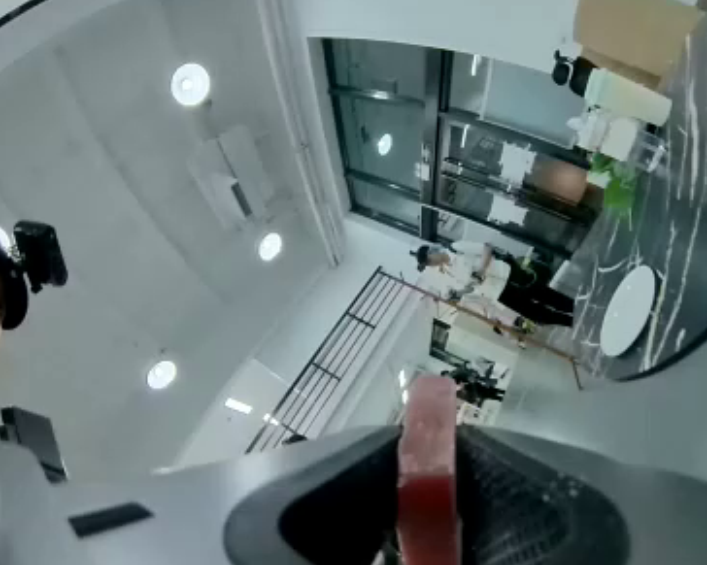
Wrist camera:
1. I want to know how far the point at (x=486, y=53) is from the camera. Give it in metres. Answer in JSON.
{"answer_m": 2.37}
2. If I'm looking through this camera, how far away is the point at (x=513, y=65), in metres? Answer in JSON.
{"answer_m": 2.51}
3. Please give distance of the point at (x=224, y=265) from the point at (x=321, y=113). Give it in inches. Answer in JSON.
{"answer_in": 132}
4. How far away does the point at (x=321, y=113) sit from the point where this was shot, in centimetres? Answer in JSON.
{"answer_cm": 453}
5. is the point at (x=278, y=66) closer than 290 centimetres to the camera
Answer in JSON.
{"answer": false}
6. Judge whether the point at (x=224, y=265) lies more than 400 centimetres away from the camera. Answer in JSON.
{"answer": true}
